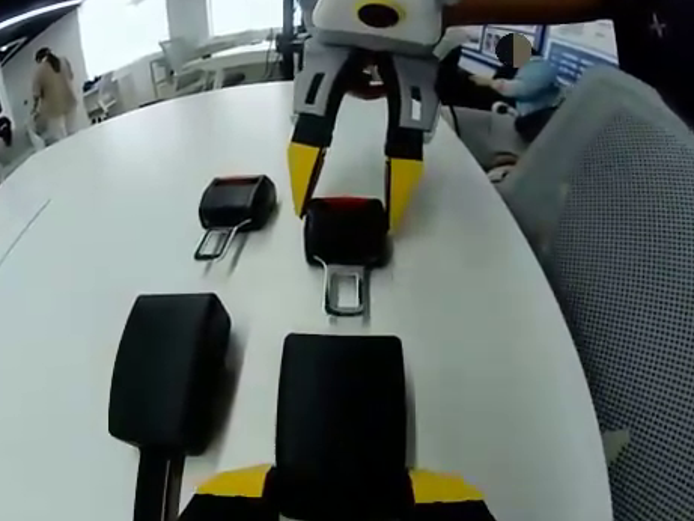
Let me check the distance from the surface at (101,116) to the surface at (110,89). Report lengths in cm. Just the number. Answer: 34.7
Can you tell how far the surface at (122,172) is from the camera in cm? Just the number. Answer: 32.3
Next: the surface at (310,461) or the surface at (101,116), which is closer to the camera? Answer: surface at (310,461)
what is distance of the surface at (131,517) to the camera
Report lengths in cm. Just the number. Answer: 8.4
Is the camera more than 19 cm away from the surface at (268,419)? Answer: No
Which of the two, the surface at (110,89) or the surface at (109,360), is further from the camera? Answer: surface at (110,89)
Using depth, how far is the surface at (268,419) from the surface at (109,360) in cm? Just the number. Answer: 10.8
